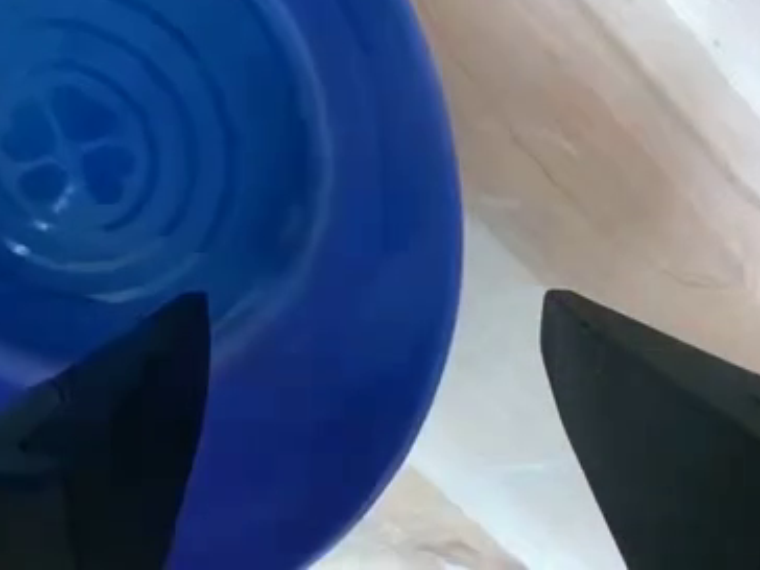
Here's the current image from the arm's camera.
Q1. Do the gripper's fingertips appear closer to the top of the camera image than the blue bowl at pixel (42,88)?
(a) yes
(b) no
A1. b

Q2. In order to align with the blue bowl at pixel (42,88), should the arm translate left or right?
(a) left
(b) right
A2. a

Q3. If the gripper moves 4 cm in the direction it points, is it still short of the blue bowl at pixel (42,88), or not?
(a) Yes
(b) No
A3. b

